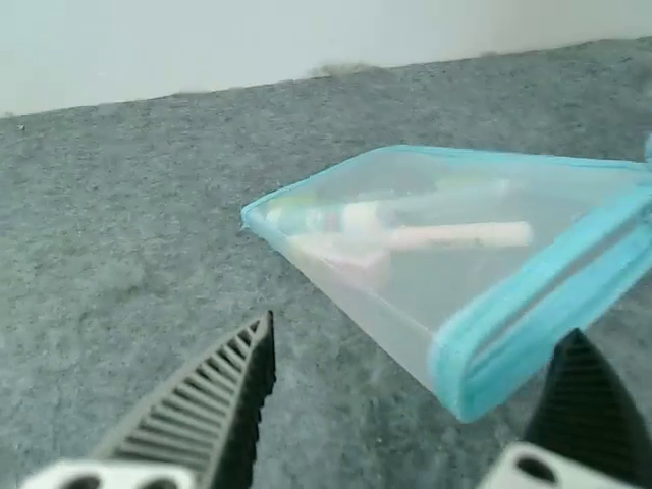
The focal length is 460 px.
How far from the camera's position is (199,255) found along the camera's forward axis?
1.093 feet

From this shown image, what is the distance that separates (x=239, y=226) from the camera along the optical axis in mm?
349

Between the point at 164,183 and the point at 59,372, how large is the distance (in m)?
0.173

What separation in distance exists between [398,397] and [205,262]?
0.164 m

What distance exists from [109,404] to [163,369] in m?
0.033

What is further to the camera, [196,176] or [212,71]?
[212,71]

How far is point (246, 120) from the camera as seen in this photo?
17.53 inches

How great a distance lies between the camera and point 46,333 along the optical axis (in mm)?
297

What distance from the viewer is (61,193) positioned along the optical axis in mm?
392

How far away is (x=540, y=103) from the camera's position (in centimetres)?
42.4

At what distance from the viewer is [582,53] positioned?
47.2 centimetres

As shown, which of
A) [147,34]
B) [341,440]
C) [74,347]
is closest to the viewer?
[341,440]

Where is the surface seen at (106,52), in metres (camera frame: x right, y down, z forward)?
(-0.213, -0.190, 0.452)

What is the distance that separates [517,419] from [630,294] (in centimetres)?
10.6

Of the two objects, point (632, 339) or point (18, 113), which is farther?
point (18, 113)

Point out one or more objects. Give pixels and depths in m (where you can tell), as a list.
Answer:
- pale wall (205, 42): 0.457 m
- pouch (438, 256)

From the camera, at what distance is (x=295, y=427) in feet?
0.800

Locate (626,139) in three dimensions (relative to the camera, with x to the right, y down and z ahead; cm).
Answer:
(24.9, -8.8, 38.0)
